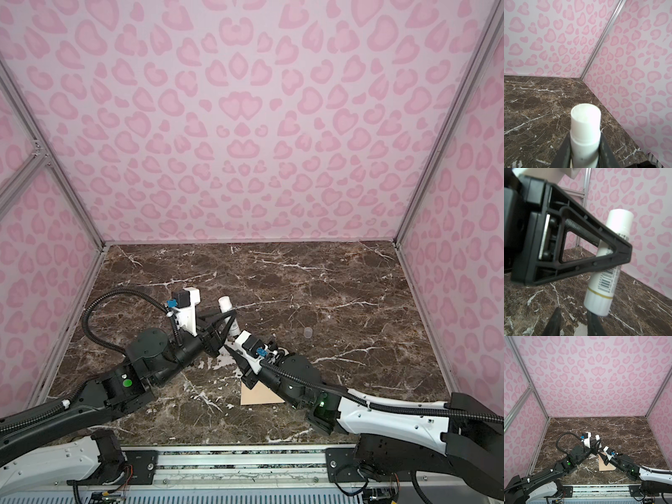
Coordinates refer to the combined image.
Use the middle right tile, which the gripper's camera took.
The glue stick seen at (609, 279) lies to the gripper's right.
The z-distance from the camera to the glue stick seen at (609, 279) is 3.3 inches.
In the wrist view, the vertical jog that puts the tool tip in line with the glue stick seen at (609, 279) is 1.1 inches up.
